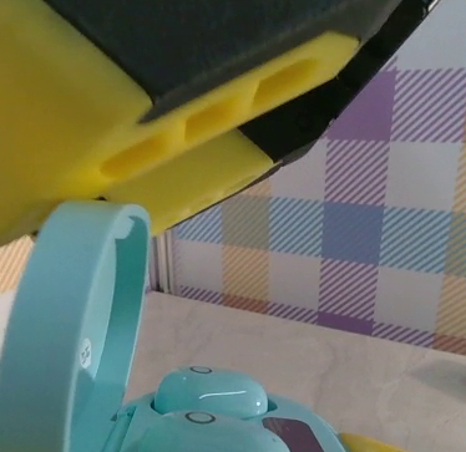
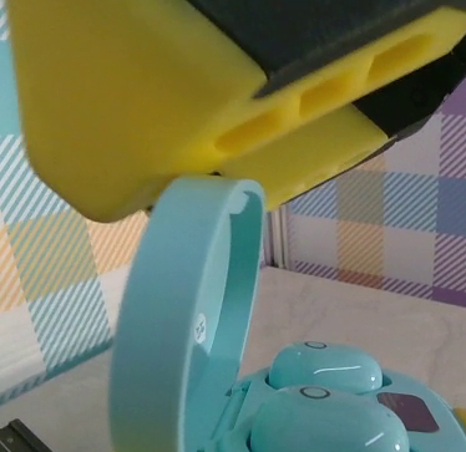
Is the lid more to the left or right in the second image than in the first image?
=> Right
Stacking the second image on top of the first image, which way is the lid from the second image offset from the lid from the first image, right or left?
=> Right
